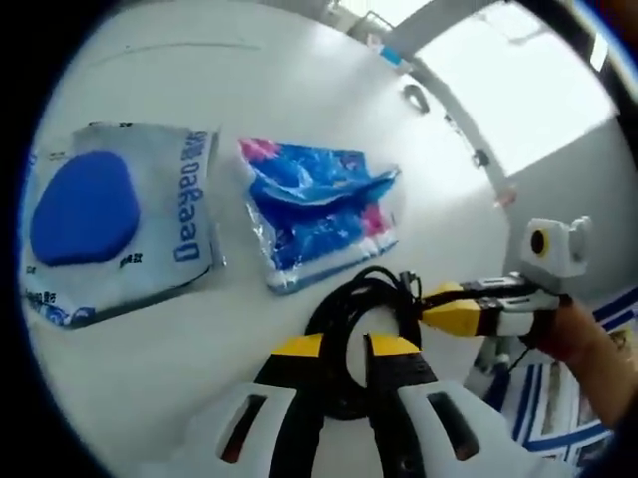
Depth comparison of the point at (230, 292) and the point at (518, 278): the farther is the point at (518, 278).
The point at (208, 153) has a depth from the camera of 0.10 m.
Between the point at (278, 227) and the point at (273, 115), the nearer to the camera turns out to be the point at (278, 227).
